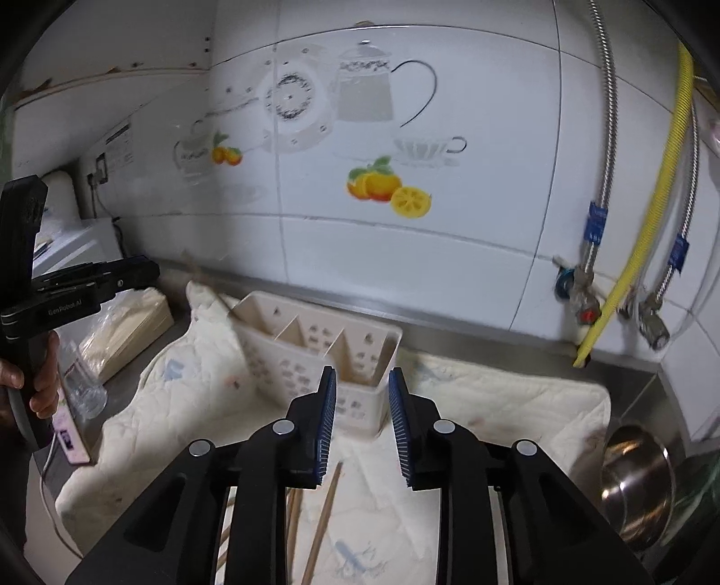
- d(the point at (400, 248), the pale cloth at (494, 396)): 10 in
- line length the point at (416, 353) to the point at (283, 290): 8 in
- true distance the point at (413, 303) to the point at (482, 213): 6 in
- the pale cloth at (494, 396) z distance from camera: 13 in
